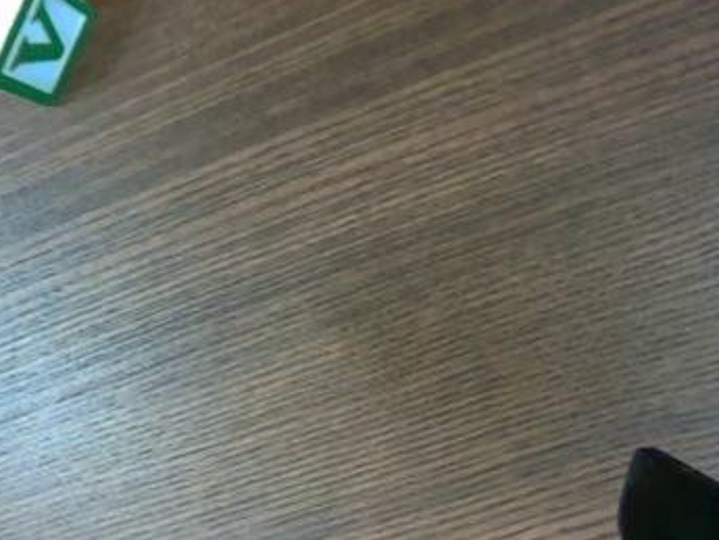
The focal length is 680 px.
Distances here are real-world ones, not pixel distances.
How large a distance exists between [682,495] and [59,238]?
0.499 feet

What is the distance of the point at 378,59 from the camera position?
166mm

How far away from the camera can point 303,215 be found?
0.169 m

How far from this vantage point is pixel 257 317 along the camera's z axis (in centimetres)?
17.1

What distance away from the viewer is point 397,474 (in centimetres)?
17.1

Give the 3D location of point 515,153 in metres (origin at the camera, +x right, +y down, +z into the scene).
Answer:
(0.037, -0.028, 0.165)

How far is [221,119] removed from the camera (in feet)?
0.556

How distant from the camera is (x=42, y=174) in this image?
0.570 feet

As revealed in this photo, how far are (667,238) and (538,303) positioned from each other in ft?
0.108

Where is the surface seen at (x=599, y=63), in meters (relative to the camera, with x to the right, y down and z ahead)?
(0.056, -0.049, 0.163)

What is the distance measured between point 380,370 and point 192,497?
0.059m

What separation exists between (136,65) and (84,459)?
105mm

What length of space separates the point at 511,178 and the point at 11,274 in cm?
13.3

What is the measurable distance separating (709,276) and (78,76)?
0.540ft

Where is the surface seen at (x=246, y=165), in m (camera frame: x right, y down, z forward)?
(-0.029, -0.027, 0.170)

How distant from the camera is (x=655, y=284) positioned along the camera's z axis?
16.5cm

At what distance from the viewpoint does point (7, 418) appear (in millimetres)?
177

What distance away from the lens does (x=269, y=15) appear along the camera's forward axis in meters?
0.168

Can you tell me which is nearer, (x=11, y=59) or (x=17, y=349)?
(x=11, y=59)

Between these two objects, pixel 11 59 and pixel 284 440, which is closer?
pixel 11 59
